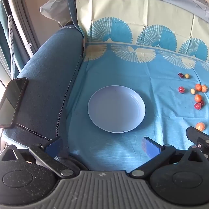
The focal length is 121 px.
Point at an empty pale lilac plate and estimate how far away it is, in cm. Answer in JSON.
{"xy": [116, 109], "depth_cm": 41.9}
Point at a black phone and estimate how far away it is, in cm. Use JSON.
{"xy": [11, 103], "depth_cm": 24.8}
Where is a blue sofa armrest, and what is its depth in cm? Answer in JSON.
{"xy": [48, 78], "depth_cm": 34.3}
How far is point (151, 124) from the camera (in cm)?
38.5
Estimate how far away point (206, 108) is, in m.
0.40
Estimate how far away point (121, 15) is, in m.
0.51
